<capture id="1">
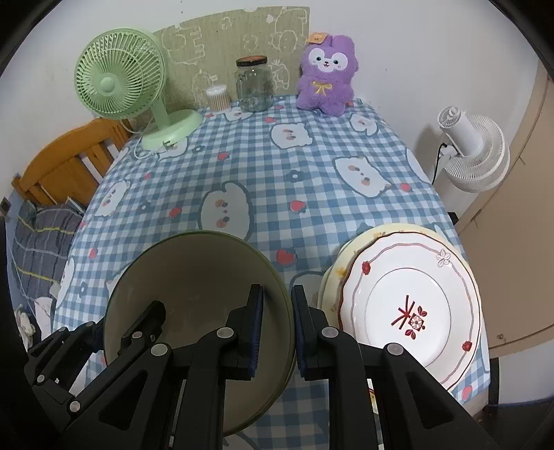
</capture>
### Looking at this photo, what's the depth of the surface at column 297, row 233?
Roughly 0.271 meters.

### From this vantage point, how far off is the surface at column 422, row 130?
Roughly 0.571 meters.

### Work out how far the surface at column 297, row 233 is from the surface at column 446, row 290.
Roughly 0.201 meters.

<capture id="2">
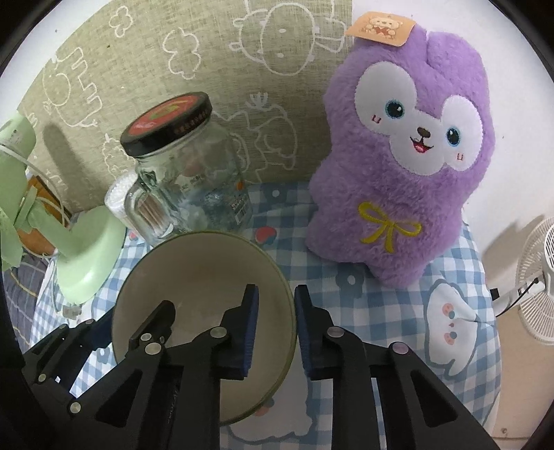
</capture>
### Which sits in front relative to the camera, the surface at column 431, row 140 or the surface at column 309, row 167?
The surface at column 431, row 140.

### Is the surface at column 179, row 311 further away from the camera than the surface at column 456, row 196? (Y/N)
Y.

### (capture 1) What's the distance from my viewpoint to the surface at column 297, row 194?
Roughly 0.305 meters.

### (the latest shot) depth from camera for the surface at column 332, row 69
Roughly 0.135 meters.

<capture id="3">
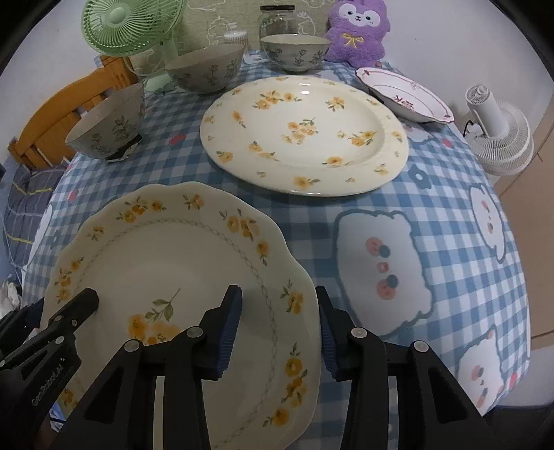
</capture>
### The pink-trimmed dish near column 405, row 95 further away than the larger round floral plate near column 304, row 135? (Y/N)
Y.

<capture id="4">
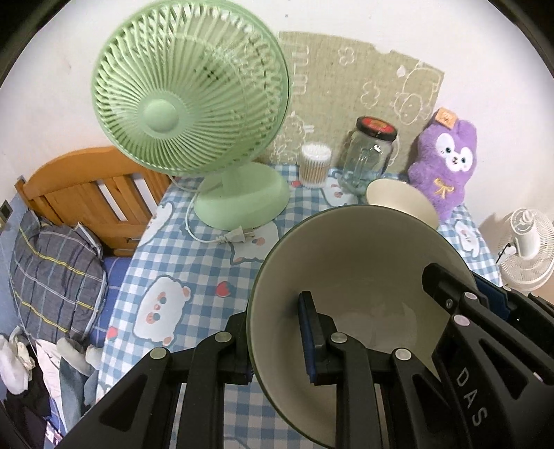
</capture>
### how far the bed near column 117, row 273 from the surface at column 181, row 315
Roughly 0.564 meters.

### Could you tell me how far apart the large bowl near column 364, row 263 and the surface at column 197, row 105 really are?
Roughly 0.171 meters.

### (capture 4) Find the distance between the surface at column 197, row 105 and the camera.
Roughly 0.145 meters.

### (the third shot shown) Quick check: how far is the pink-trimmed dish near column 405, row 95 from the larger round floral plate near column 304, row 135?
Roughly 0.261 meters.

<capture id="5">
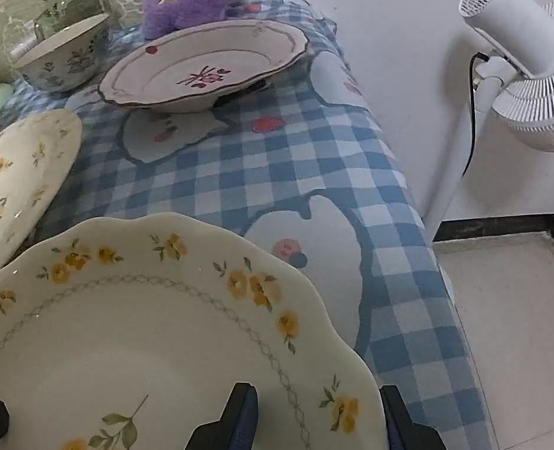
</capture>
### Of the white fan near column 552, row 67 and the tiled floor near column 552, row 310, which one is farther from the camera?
The tiled floor.

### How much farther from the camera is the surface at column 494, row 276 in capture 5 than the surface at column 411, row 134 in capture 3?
0.717 meters.

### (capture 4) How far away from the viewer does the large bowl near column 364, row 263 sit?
Roughly 0.127 meters.

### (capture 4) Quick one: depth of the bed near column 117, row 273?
Roughly 0.587 meters.

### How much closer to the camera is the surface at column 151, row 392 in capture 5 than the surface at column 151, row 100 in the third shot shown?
0.176 meters.

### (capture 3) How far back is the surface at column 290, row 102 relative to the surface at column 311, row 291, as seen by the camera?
Roughly 0.134 meters.

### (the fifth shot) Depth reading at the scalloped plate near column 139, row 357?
Roughly 0.137 meters.

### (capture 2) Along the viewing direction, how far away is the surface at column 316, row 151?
Roughly 0.210 meters.

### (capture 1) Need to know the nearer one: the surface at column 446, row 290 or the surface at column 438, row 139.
The surface at column 446, row 290.

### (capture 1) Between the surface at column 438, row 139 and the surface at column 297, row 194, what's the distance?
Roughly 0.746 meters.

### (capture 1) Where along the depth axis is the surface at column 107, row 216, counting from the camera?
Roughly 0.315 meters.

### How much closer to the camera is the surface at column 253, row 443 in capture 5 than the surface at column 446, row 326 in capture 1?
0.057 meters.

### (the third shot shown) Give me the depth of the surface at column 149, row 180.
Roughly 0.196 meters.

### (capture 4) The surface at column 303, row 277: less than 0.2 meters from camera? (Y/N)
Y.

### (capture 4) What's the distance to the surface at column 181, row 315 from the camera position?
Roughly 0.239 meters.

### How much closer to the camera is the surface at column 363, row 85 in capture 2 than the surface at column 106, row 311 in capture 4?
0.399 meters.

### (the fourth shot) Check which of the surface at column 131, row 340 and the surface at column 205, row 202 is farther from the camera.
The surface at column 205, row 202.

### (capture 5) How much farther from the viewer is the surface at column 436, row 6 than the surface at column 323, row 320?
Roughly 0.392 meters.

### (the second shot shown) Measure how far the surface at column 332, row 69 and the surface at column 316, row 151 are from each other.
Roughly 0.091 meters.

